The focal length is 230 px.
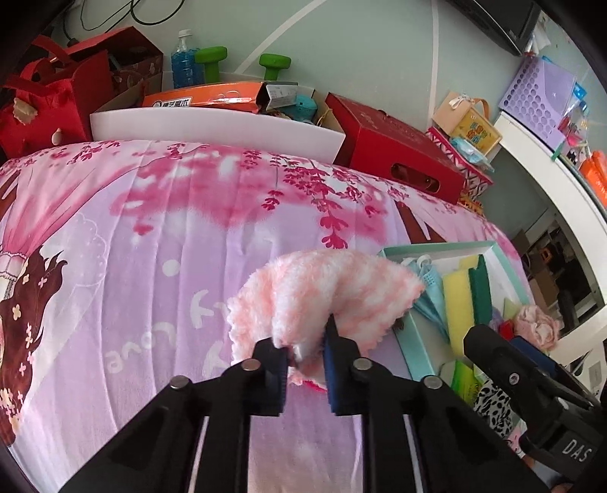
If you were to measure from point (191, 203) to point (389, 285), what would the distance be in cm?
17.7

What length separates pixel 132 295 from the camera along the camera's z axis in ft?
0.417

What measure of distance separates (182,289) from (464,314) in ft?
0.682

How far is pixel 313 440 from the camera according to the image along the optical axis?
0.113 m

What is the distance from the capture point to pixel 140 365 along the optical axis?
10.6cm

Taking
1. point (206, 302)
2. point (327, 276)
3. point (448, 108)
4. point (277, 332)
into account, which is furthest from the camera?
point (448, 108)

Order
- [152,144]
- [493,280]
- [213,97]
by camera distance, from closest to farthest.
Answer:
[152,144]
[213,97]
[493,280]

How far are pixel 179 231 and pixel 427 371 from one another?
0.220 meters

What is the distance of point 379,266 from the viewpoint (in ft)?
0.487

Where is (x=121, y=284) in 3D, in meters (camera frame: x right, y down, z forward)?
(-0.127, 0.017, 0.127)

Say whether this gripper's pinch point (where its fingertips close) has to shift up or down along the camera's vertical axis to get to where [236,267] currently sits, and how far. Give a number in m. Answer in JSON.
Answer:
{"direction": "up", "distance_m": 0.030}

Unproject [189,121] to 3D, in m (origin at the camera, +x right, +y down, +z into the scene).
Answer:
(-0.151, -0.188, 0.246)

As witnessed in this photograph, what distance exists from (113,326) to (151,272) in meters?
0.049

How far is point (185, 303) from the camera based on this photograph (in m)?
0.140

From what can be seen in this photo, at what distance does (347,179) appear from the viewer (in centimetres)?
29.2

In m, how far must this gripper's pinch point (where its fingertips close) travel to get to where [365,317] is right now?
0.040

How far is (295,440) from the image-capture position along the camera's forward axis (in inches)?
4.31

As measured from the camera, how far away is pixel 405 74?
1.440 feet

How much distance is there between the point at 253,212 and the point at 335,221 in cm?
8.3

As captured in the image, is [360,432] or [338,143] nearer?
[360,432]

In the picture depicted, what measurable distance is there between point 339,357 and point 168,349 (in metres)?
0.104

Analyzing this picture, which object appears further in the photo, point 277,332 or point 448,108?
point 448,108

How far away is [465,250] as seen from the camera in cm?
27.0

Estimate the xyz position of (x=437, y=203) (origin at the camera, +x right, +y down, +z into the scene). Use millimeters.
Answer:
(241, -104, 358)

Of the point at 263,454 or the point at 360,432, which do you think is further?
the point at 360,432

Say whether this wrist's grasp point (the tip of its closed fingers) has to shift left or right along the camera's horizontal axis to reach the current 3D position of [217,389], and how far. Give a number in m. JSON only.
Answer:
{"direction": "left", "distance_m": 0.027}

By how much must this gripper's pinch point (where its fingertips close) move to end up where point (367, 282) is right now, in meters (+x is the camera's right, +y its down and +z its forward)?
(0.039, -0.022, 0.007)
